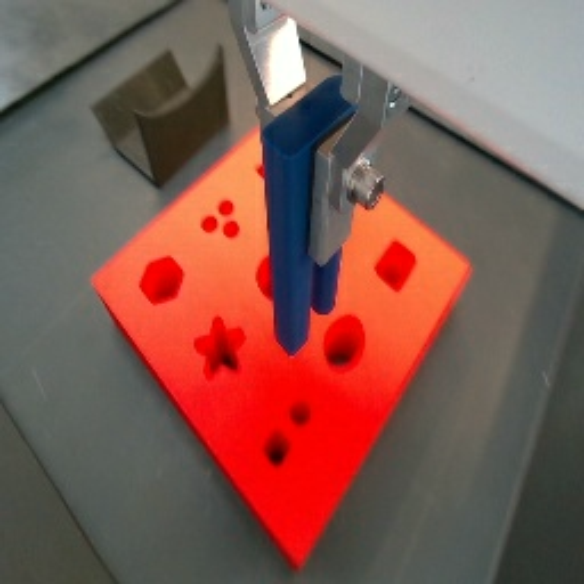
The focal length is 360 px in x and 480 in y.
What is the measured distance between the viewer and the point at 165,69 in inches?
18.02

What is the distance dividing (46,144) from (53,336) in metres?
0.214

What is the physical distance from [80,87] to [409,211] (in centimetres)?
45.0

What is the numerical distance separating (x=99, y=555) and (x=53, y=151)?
13.96 inches

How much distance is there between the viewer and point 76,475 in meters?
0.276

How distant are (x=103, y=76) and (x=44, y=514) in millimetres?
433

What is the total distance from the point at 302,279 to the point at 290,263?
0.012 m

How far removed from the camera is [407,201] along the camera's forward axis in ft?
1.324

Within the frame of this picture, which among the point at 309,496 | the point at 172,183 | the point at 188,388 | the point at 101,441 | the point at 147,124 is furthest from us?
the point at 172,183

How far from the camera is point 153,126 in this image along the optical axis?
1.195 ft

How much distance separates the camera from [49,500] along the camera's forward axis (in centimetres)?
25.8

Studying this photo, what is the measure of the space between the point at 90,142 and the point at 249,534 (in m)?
0.390

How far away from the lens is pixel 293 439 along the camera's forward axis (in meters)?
0.242

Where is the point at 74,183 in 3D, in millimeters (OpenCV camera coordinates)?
(-243, -96, 408)

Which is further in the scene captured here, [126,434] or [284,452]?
[126,434]

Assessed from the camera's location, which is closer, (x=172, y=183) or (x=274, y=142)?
(x=274, y=142)

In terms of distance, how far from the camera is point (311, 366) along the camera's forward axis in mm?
265

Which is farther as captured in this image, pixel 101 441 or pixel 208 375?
pixel 101 441

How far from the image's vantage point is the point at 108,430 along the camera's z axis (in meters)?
0.292

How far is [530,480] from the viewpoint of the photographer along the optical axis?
27.5 centimetres

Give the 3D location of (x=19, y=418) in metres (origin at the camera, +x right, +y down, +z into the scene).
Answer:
(-0.221, 0.077, 0.294)

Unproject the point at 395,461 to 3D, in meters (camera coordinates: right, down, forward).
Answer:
(0.089, 0.101, 0.285)

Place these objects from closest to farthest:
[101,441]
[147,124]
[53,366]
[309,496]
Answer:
[309,496] < [101,441] < [53,366] < [147,124]
